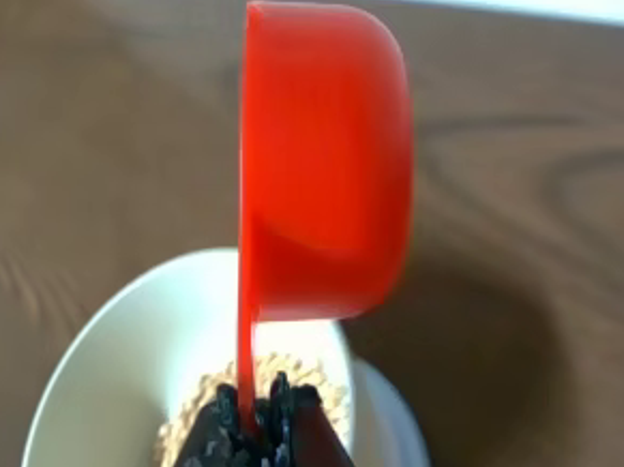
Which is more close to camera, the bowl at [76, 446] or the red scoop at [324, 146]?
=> the red scoop
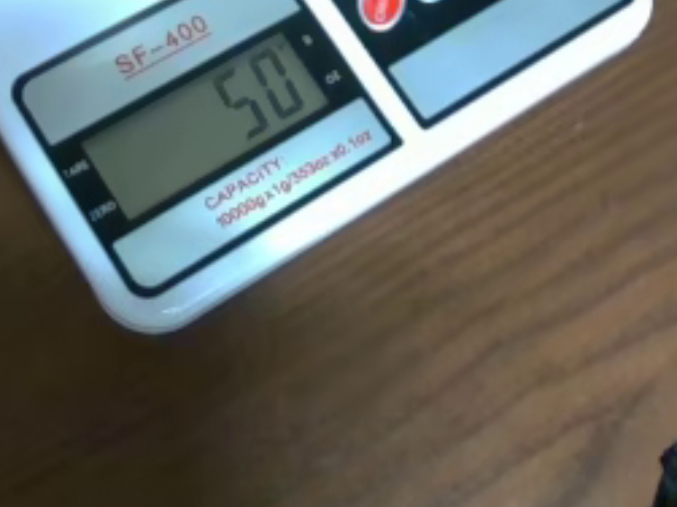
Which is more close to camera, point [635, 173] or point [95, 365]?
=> point [95, 365]
